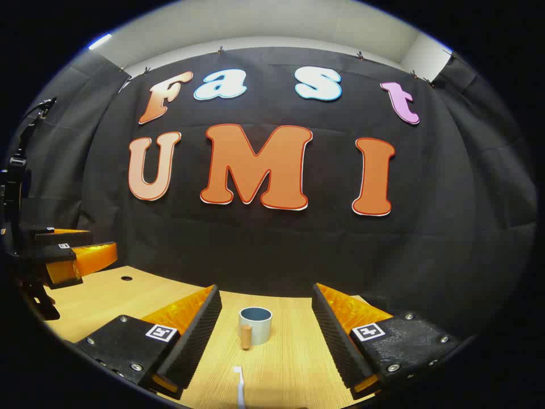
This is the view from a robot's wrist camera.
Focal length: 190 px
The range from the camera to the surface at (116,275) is 0.531 m.
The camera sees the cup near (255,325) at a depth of 0.306 m.
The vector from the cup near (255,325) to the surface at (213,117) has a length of 0.759 m.
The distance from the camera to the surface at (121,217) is 0.667 m.
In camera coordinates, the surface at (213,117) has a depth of 0.599 m.
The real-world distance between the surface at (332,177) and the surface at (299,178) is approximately 0.113 m.
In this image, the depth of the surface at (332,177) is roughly 0.581 m.
